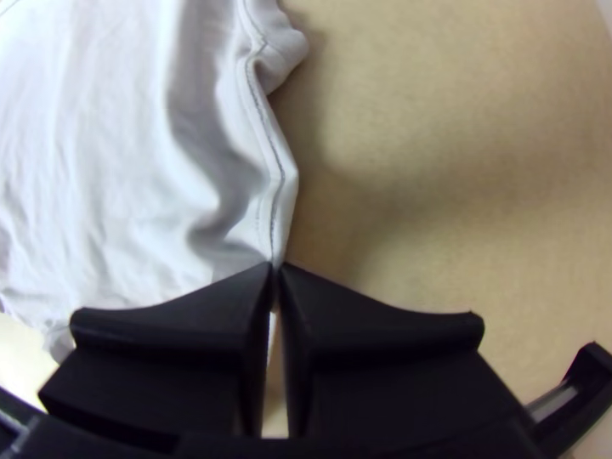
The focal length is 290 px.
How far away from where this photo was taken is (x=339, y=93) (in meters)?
0.13

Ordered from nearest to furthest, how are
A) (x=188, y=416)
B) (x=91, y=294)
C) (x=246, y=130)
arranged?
(x=188, y=416)
(x=246, y=130)
(x=91, y=294)

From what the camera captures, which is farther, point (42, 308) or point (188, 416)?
point (42, 308)

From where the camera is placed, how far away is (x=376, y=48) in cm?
12.8

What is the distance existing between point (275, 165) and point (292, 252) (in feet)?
0.15

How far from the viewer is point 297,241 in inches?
5.58

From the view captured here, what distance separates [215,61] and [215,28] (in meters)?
0.02

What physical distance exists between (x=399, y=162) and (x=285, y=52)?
0.08m

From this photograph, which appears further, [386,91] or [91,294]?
[91,294]

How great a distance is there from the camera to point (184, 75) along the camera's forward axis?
126 mm

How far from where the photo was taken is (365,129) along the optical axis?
0.13m

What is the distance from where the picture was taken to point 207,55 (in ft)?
0.41

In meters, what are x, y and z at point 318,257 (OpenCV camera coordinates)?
(0.006, 0.013, 0.142)

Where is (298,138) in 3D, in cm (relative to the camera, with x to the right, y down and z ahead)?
(-0.3, -4.4, 13.7)

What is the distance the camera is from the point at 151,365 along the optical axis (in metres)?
0.04

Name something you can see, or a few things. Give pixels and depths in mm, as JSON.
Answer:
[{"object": "shirt", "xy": [99, 153], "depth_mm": 148}]

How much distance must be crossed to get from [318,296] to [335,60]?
0.391 feet

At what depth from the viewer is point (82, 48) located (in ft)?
0.47
